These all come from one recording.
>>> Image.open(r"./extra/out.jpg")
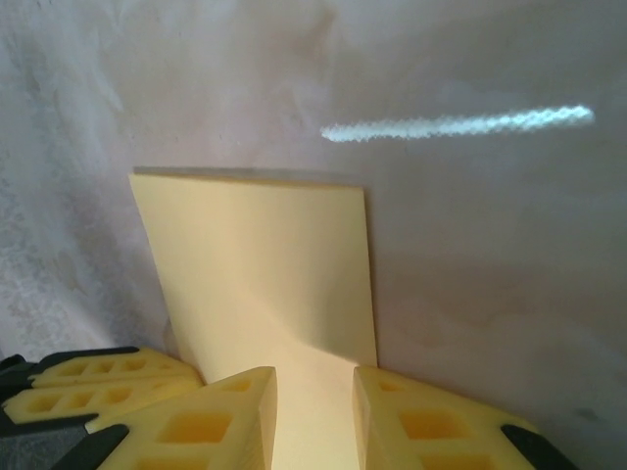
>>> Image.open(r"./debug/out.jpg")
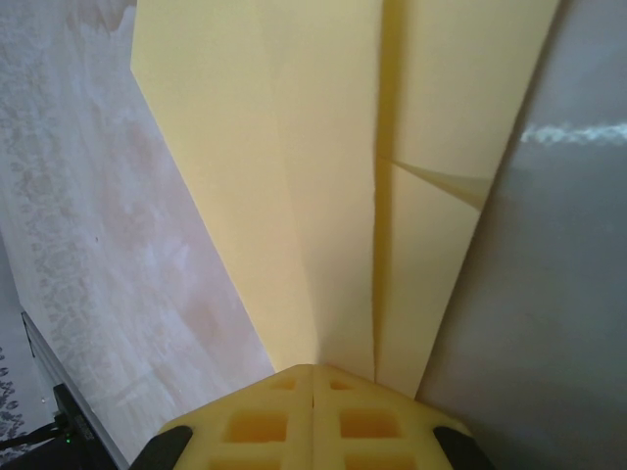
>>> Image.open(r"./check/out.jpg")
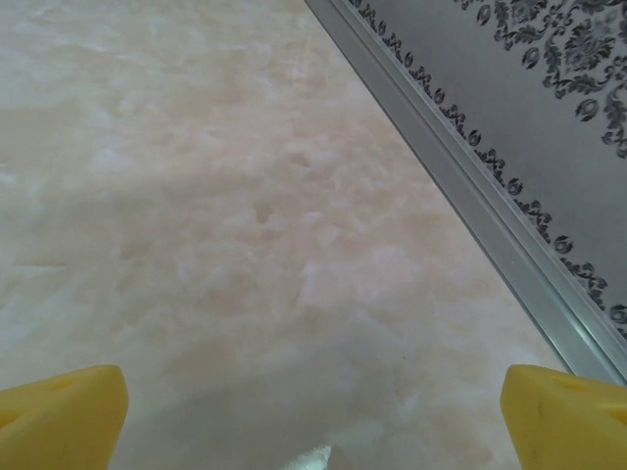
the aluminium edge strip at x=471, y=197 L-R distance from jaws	0.110 meters right
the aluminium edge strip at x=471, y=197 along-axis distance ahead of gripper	0.184 meters
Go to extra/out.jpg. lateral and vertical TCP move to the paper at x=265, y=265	0.013 meters left, 0.021 meters up
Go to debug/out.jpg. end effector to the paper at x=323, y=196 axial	0.007 meters
